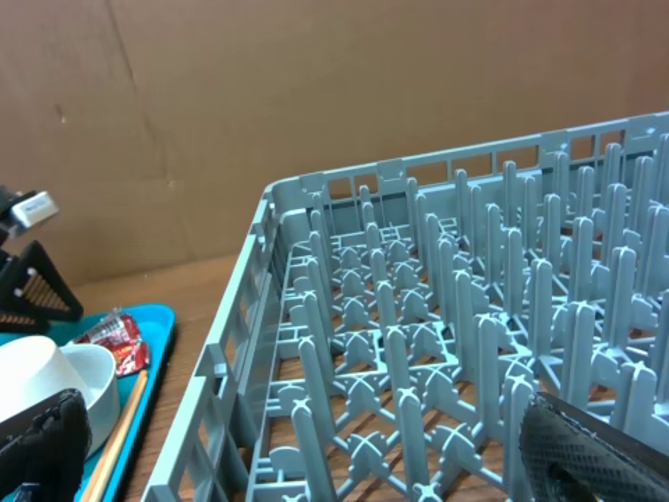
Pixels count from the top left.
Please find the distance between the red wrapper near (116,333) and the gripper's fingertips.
My estimate: 36.9 centimetres.
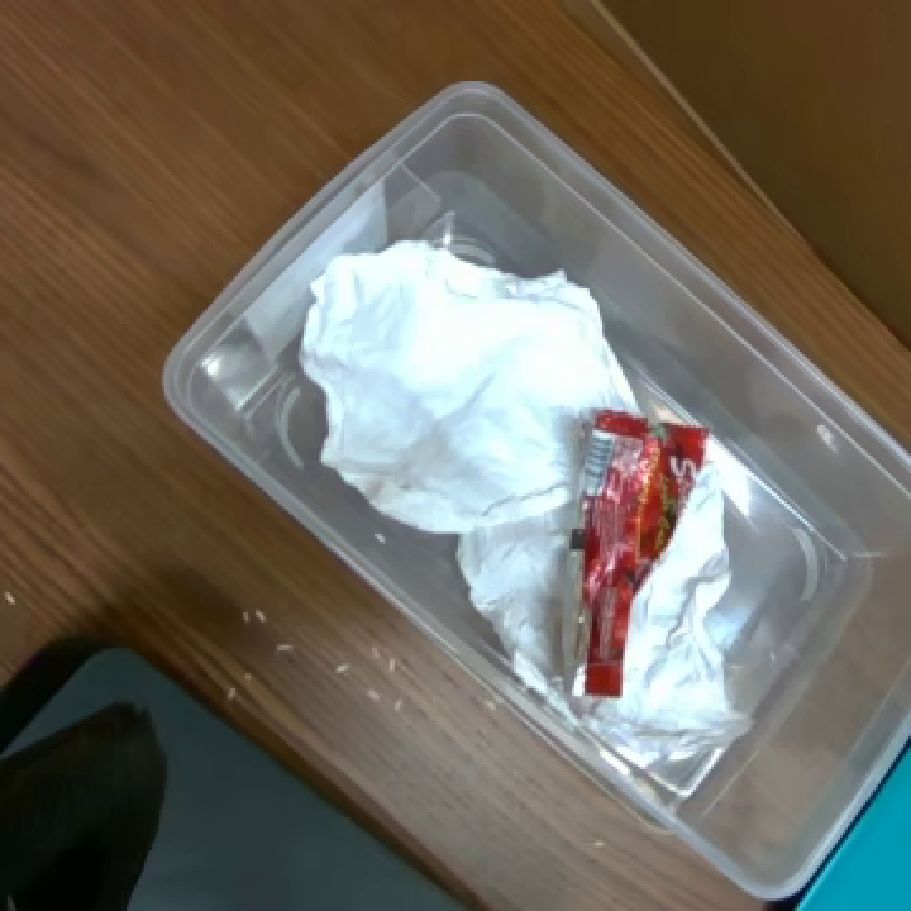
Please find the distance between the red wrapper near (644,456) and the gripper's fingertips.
My estimate: 31.1 centimetres.
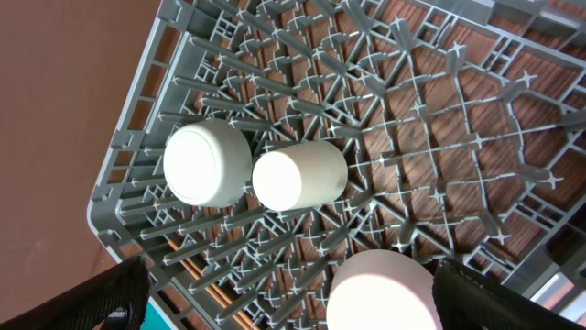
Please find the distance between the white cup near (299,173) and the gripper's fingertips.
My estimate: 17.6 centimetres.
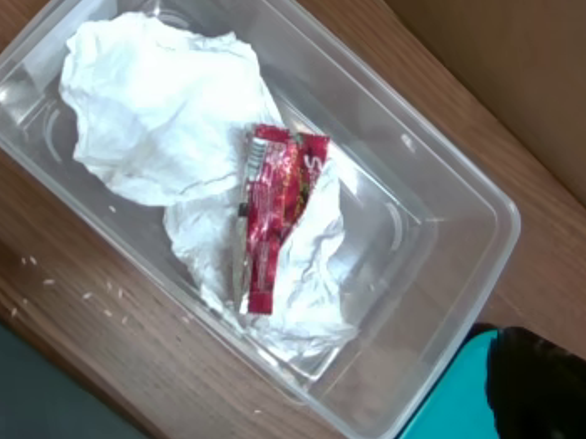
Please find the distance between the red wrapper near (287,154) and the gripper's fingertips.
My estimate: 30.8 centimetres.
